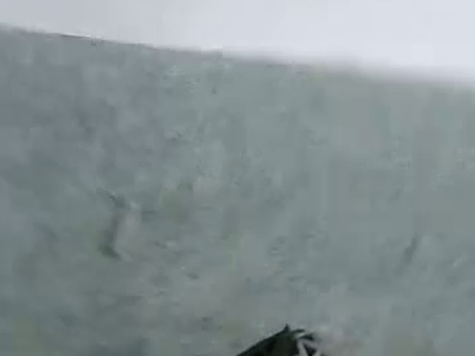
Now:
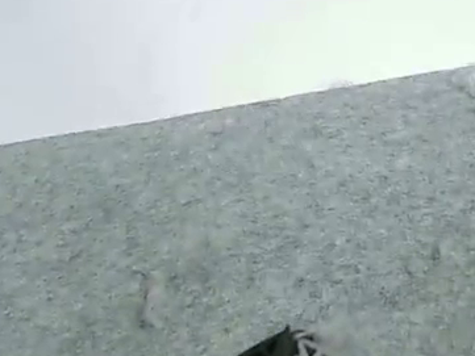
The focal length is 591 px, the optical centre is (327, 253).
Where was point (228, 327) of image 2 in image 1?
[197, 274]
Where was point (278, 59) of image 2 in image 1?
[293, 18]
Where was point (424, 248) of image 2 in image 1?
[403, 239]
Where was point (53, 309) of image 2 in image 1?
[12, 215]
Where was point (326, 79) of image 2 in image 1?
[336, 52]
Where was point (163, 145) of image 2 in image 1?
[156, 73]
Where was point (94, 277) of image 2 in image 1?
[61, 191]
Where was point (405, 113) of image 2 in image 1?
[407, 107]
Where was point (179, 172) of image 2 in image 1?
[169, 106]
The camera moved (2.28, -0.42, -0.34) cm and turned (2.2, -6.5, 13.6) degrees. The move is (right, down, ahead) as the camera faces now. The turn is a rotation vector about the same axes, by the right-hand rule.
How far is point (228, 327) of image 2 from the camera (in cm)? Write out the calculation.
In image 1: (197, 274)
Lens distortion: small
With the camera's turn undone = (197, 274) rotated by (-2.2, 6.5, -13.6) degrees = (276, 318)
Disparity in x = 276 - 228 = 48 px
Pixels from centre = 276 - 327 = -51 px
Depth = (focal length * move right - pixels from centre * move ahead) / disparity = (591 * 2.28 - (-51) * (-0.34)) / 48 = (1347.48 - 17.34) / 48 = 1330.14 / 48 = 27.7 cm
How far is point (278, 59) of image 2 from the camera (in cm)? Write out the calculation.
In image 1: (293, 18)
Lens distortion: small
With the camera's turn undone = (293, 18) rotated by (-2.2, 6.5, -13.6) degrees = (309, 51)
Disparity in x = 309 - 278 = 31 px
Pixels from centre = 309 - 327 = -18 px
Depth = (focal length * move right - pixels from centre * move ahead) / disparity = (591 * 2.28 - (-18) * (-0.34)) / 31 = (1347.48 - 6.12) / 31 = 1341.36 / 31 = 43.3 cm
